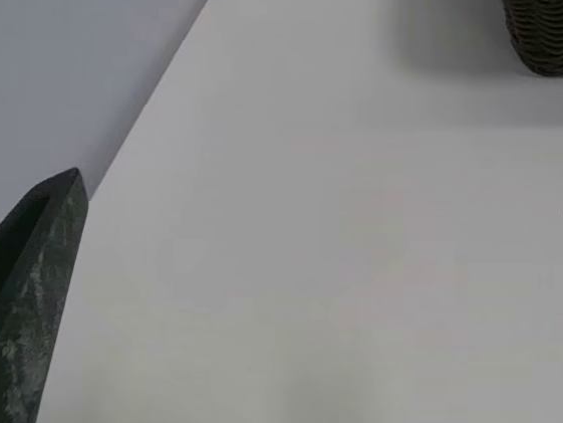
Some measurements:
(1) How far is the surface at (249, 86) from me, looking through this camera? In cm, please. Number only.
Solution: 46.1
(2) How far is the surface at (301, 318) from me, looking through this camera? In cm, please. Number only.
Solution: 30.9
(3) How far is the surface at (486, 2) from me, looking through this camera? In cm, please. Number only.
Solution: 48.1
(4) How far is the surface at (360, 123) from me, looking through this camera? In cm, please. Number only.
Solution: 40.8
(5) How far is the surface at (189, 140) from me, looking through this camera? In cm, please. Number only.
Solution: 42.9
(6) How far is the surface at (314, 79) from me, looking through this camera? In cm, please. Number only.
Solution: 45.1
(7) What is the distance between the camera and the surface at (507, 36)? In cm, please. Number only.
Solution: 44.3
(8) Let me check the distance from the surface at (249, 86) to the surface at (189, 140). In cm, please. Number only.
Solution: 6.5
